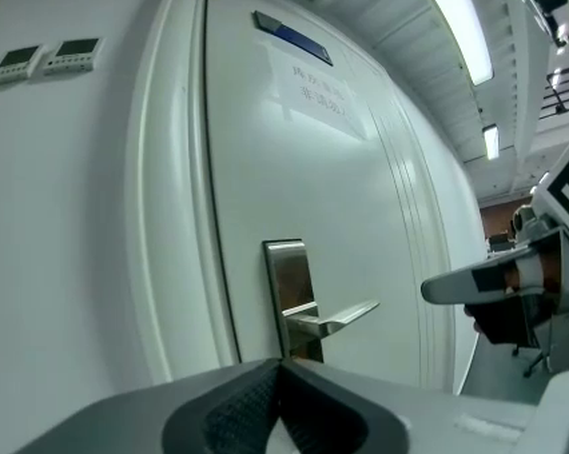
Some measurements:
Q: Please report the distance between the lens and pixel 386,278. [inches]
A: 17.1 inches
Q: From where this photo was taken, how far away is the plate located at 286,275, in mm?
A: 271 millimeters
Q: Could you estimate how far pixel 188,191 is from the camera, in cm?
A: 23.4 centimeters
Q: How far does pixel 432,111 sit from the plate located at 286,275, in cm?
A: 251.0 centimeters
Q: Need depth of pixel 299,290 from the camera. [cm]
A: 27.5 centimeters
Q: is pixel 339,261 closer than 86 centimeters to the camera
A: yep
